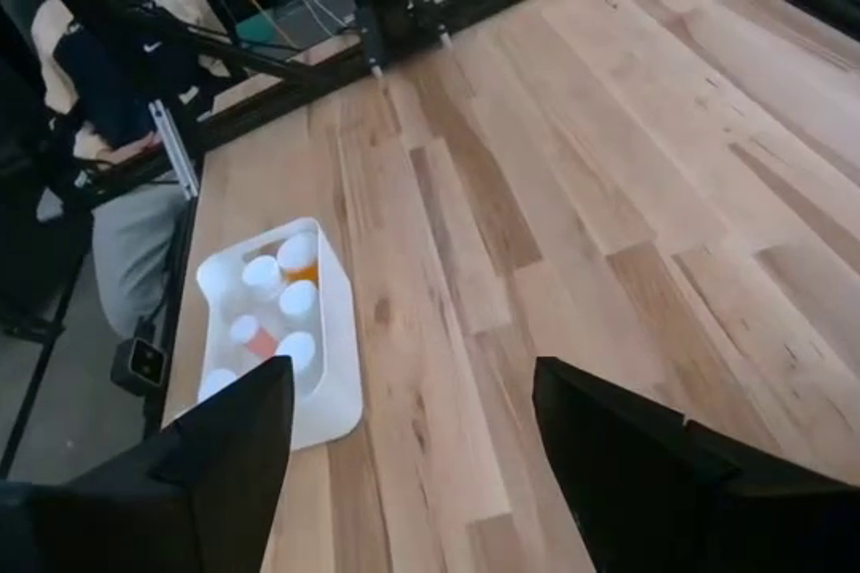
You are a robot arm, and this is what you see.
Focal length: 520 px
- What offset, measured in the gripper's frame, separates the fingertips from the shallow translucent white plastic basket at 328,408, in millimetres? Use a full sentence.
- Expressed in the hand's own frame, the displacement to the shallow translucent white plastic basket is 43 mm left, 164 mm down and 235 mm forward.
- Sideways, where's the white ribbed cap at 297,252 compared to the fingertips, in millimetres? Use a full sentence.
- The side offset from the fingertips to the white ribbed cap at 297,252 works out to 80 mm left.
- depth from camera for the white ribbed cap at 297,252
[millimetres] Use a full sentence.
- The white ribbed cap at 297,252 sits 480 mm from the camera.
